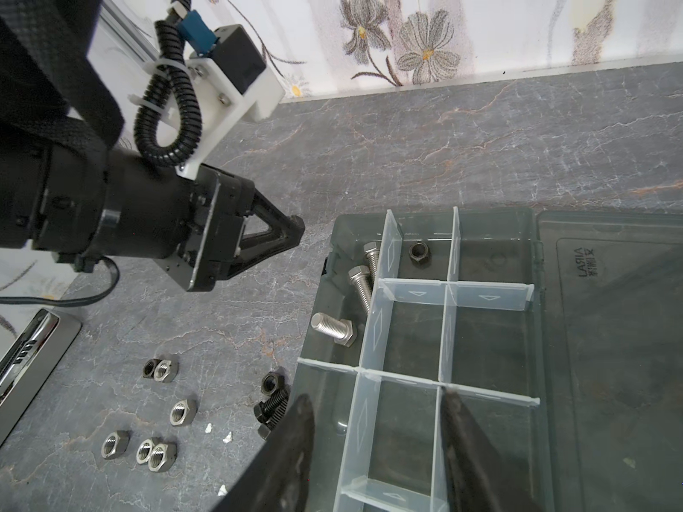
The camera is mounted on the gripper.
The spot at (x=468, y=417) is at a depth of 3.0 in.
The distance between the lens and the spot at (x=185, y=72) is 6.3 in.
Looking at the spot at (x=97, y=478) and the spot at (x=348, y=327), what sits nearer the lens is the spot at (x=348, y=327).
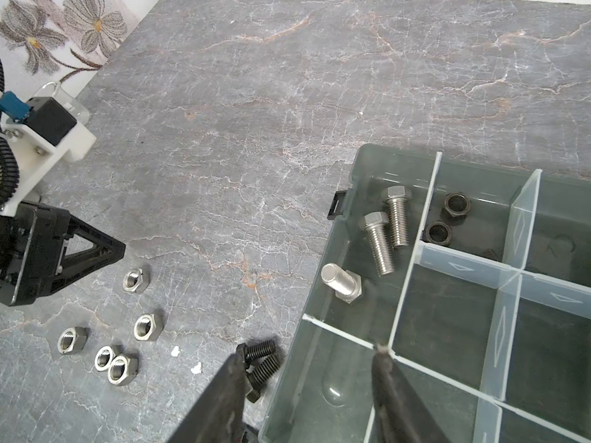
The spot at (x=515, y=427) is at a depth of 7.8 in.
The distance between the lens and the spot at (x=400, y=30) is 14.0 in.
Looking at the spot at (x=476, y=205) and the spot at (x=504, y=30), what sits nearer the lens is the spot at (x=476, y=205).
